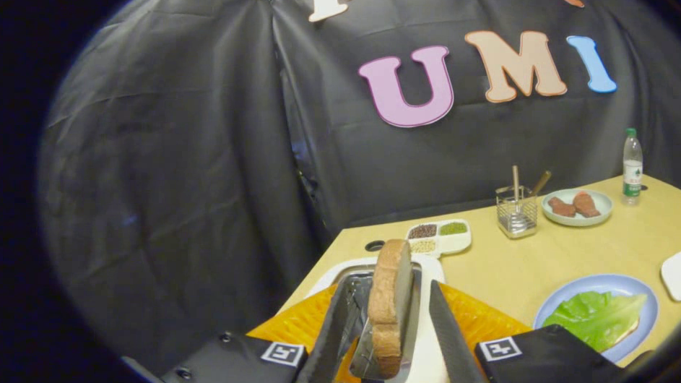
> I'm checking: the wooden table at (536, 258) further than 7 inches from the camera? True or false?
True.
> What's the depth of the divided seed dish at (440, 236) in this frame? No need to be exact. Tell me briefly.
21 inches, roughly.
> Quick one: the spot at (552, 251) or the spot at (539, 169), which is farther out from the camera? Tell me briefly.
The spot at (539, 169) is further away.
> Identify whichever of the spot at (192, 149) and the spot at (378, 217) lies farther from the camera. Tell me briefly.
The spot at (378, 217), it's more distant.
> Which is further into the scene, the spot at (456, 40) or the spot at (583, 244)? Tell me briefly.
The spot at (456, 40) is the farther one.
